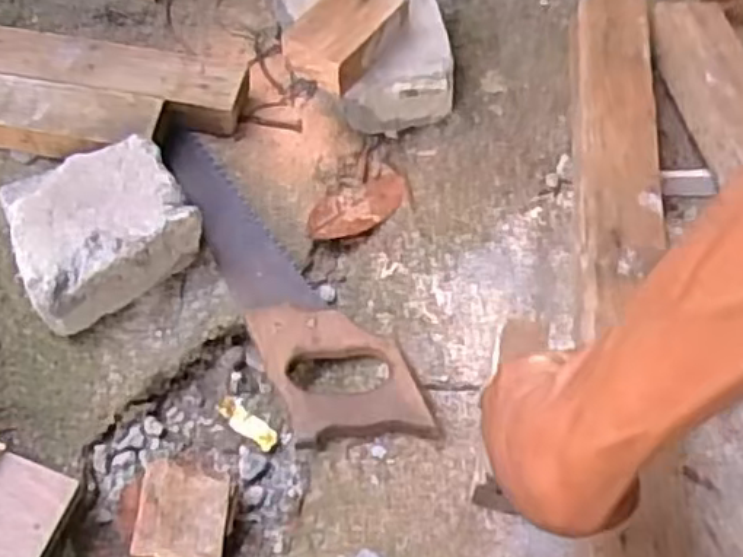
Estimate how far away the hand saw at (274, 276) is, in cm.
69.3
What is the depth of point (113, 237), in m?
0.66
